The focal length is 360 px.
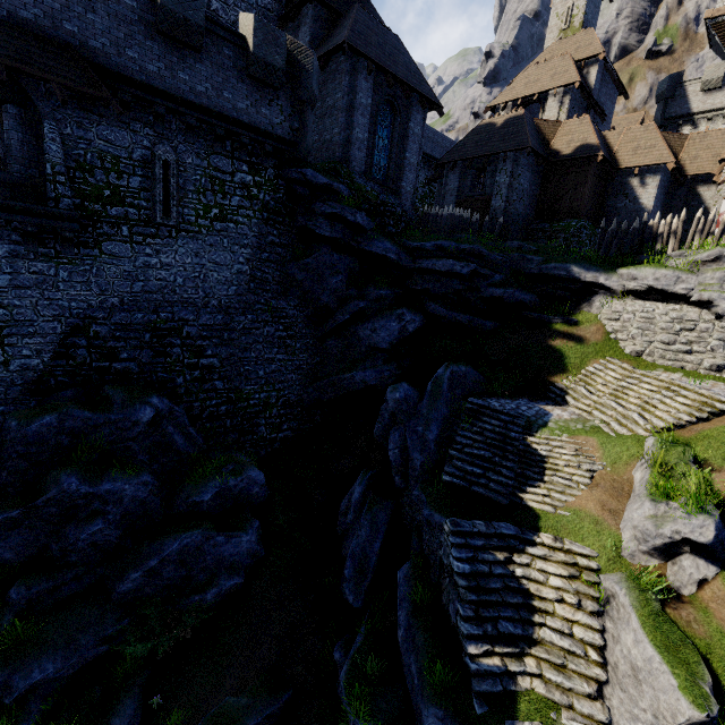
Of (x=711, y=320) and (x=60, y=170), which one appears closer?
(x=60, y=170)

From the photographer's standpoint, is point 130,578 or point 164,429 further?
point 164,429

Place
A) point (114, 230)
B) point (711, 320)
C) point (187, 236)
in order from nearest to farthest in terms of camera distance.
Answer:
point (114, 230) < point (187, 236) < point (711, 320)

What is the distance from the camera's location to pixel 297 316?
1739 centimetres

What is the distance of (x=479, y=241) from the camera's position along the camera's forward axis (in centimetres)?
1994

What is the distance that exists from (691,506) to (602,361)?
882 centimetres

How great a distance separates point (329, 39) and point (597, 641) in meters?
25.1

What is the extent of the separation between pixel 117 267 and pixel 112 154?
362 centimetres

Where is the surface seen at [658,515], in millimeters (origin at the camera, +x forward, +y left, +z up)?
(9453, -7725, -4003)

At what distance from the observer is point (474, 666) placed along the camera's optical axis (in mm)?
8156

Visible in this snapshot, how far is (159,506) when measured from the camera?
12031 millimetres

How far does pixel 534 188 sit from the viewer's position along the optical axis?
2430 cm

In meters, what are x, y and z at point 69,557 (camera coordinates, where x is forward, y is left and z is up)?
(10.31, 8.33, -5.56)

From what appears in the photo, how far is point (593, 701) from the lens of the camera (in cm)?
786

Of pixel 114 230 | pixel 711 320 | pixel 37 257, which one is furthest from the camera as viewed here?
pixel 711 320

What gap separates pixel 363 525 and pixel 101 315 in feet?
38.9

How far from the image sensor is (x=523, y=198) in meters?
23.7

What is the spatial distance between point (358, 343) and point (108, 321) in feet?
33.5

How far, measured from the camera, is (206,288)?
14.9 meters

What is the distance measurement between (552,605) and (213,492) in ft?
35.0

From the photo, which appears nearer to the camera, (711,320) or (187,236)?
(187,236)

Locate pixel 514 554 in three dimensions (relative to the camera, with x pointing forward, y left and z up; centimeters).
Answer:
(1009, -424, -535)

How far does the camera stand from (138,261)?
1309cm
